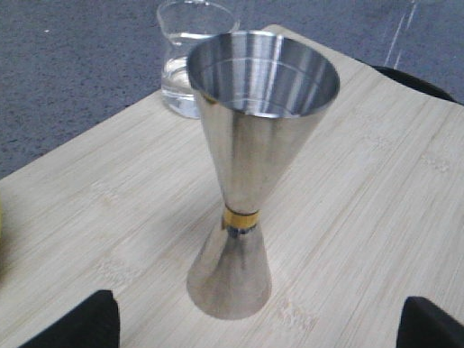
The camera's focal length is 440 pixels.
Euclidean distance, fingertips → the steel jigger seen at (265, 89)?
8.1 centimetres
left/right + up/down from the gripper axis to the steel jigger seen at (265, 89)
right by 0.2 centimetres, up by 5.3 centimetres
